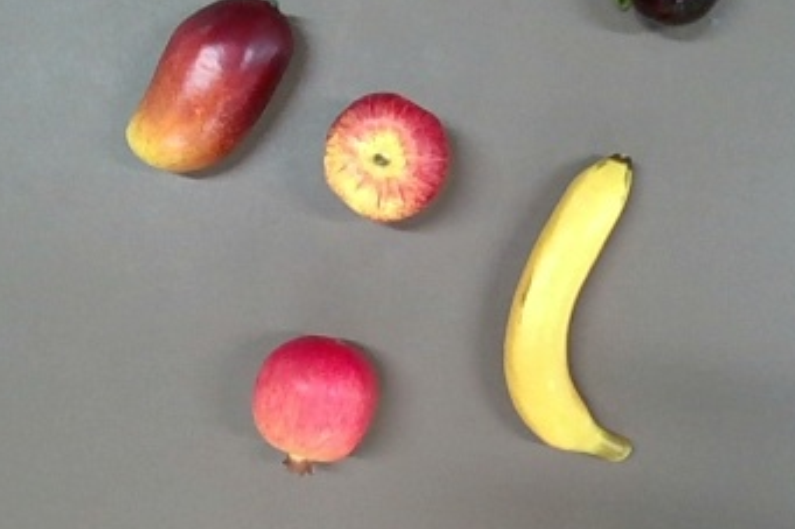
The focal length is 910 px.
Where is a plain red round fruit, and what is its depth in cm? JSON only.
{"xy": [313, 401], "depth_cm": 53.9}
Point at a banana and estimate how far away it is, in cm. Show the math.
Location: (563, 301)
Endpoints: (567, 450), (569, 184)
Apparent size = sqrt((569 - 567)^2 + (450 - 184)^2) = 266 px
Physical size: about 16.5 cm
Distance = focal length * physical size / apparent size = 910 * 16.5 / 266 = 56.4 cm
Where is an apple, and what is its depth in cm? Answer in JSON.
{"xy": [388, 157], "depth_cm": 51.6}
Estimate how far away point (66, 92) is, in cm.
58.3
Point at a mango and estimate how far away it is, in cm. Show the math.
Location: (208, 82)
Endpoints: (160, 58), (264, 110)
Apparent size = sqrt((264 - 160)^2 + (110 - 58)^2) = 116 px
Physical size: about 6.7 cm
Distance = focal length * physical size / apparent size = 910 * 6.7 / 116 = 52.6 cm
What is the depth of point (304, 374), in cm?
54.1
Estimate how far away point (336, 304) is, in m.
0.595
